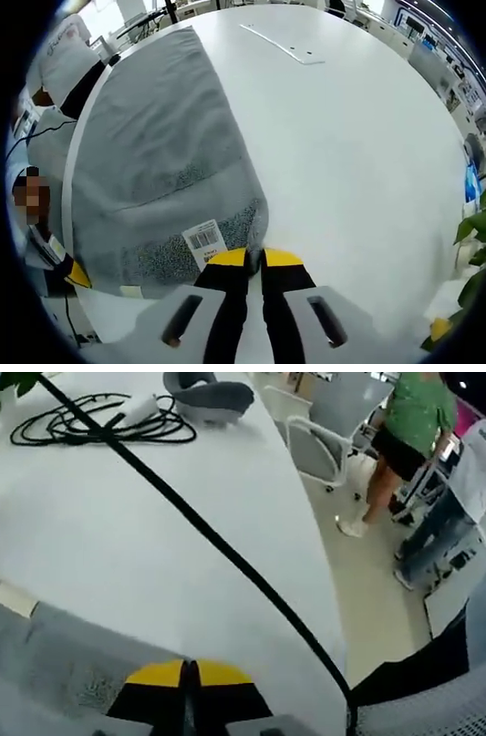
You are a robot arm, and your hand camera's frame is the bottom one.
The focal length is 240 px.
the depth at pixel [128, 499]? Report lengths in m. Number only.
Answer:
0.186
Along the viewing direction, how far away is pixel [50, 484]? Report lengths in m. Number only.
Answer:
0.171
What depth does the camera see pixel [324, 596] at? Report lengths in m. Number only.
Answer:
0.181
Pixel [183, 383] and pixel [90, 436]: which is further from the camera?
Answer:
pixel [183, 383]
